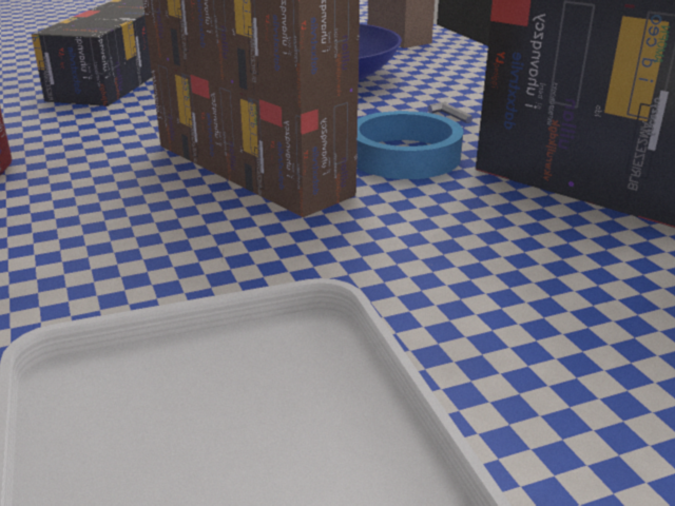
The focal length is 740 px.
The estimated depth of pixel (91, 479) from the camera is 30.7 centimeters.
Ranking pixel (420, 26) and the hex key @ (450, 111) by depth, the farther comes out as pixel (420, 26).
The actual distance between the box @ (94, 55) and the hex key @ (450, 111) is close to 35.0 centimeters.
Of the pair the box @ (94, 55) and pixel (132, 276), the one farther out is the box @ (94, 55).
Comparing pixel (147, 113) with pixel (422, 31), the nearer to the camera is pixel (147, 113).
